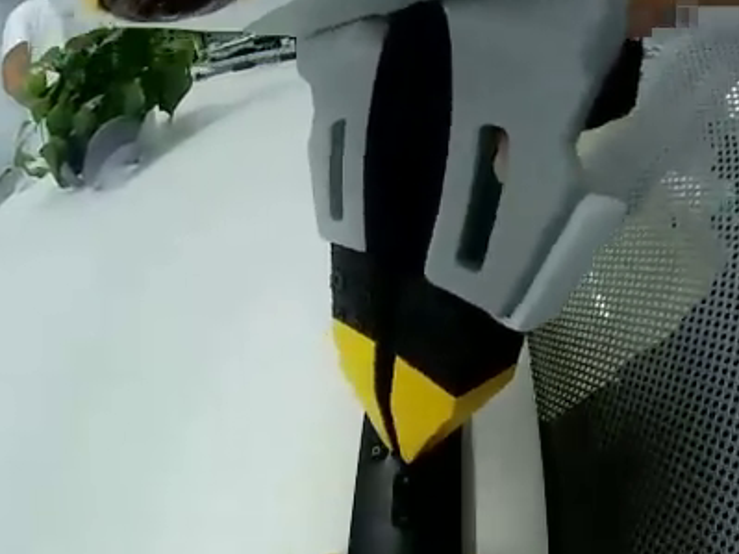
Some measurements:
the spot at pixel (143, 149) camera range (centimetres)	51
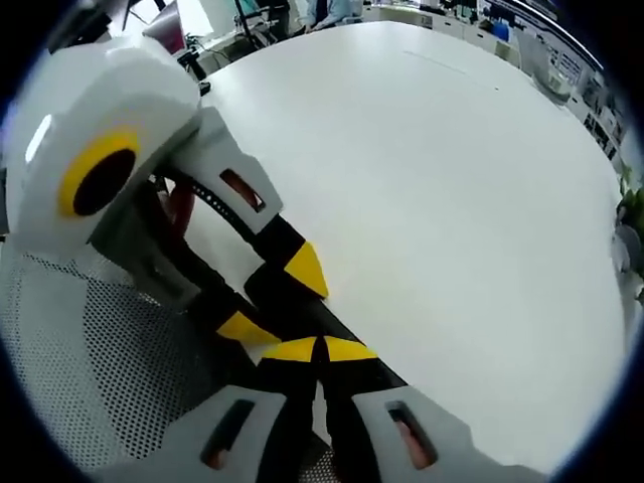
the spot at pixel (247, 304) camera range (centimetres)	12
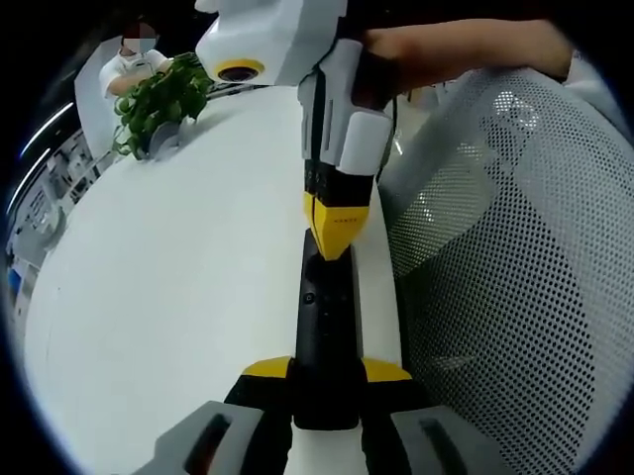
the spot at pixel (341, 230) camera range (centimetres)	12
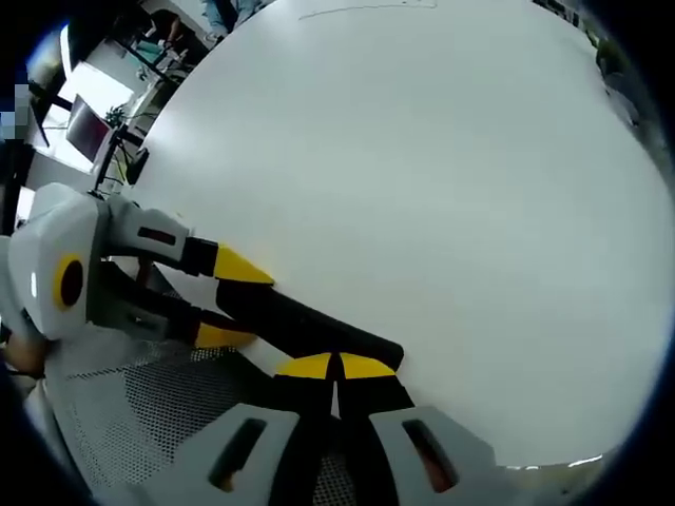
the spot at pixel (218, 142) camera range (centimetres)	23
